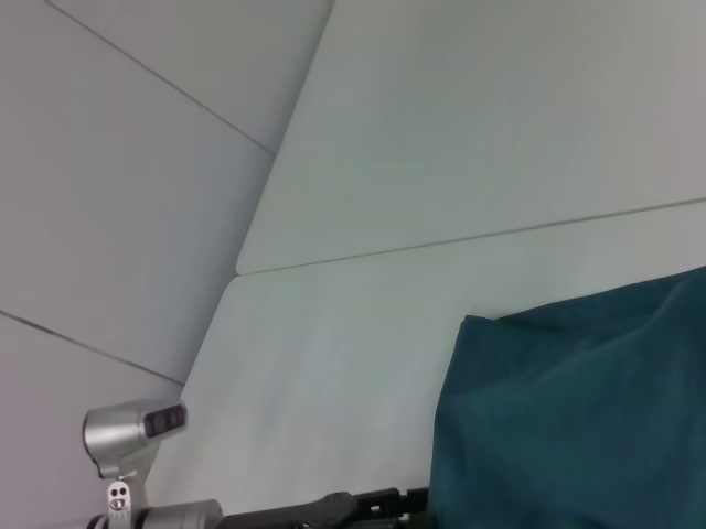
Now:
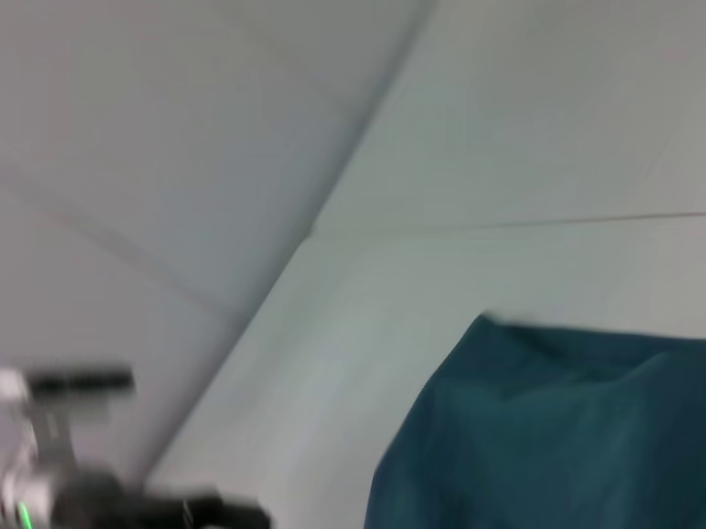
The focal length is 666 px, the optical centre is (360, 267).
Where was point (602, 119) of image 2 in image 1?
[476, 137]
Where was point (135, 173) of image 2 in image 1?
[25, 275]
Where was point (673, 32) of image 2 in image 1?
[523, 42]
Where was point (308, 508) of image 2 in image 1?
out of view
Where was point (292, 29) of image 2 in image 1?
[160, 93]
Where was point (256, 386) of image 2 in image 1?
[200, 465]
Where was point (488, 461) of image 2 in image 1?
[440, 503]
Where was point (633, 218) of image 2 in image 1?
[523, 233]
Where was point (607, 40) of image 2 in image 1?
[465, 57]
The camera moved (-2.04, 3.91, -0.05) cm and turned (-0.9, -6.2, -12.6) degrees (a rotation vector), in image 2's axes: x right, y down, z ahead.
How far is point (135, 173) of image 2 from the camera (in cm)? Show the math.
Same point in image 1: (25, 275)
Lens distortion: small
With the camera's turn undone = (25, 275) rotated by (0.9, 6.2, 12.6) degrees = (117, 202)
Shift in y = 202 − 173 = 29 px
Pixels from centre = 202 − 267 = -65 px
Depth = (focal length × move down − pixels from centre × move ahead) / shift = (666 × 3.91 − (-65) × (-0.05)) / 29 = (2604.06 − 3.25) / 29 = 2600.81 / 29 = 89.7 cm
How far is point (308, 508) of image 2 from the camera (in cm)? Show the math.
Same point in image 1: out of view, so can't triangulate
Estimated depth ≈ 60.1 cm
